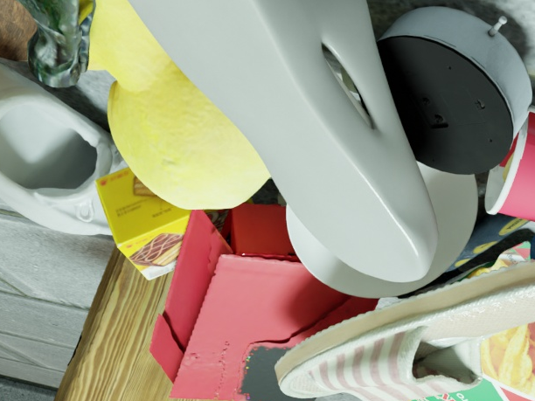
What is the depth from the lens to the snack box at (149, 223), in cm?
63.9
